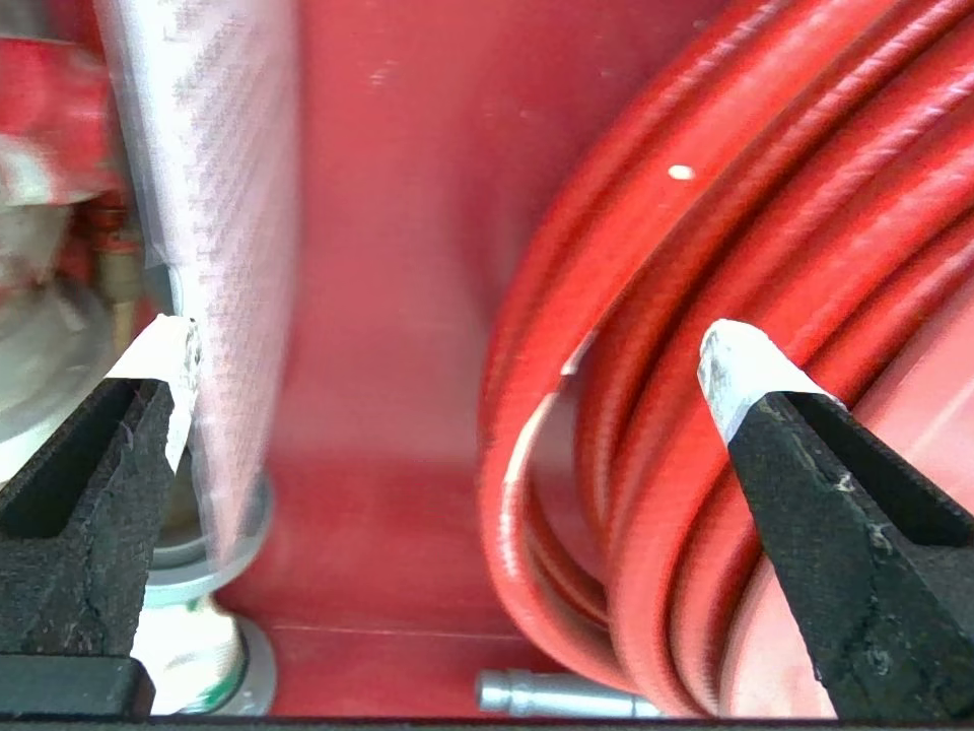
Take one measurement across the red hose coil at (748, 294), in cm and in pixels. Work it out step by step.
Actual size: about 9.8 cm
Endpoints: (572, 181), (874, 376)
Apparent size = sqrt((874 - 572)^2 + (376 - 181)^2) = 359 px
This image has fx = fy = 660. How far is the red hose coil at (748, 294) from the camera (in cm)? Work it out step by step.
Distance from the camera = focal length * actual size / apparent size = 660 * 9.8 / 359 = 18.0 cm
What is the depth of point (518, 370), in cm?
20.7
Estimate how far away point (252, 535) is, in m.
0.309
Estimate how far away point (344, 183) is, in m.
0.270
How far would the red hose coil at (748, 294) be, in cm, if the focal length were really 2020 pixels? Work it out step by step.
Distance from the camera = focal length * actual size / apparent size = 2020 * 9.8 / 359 = 55.1 cm
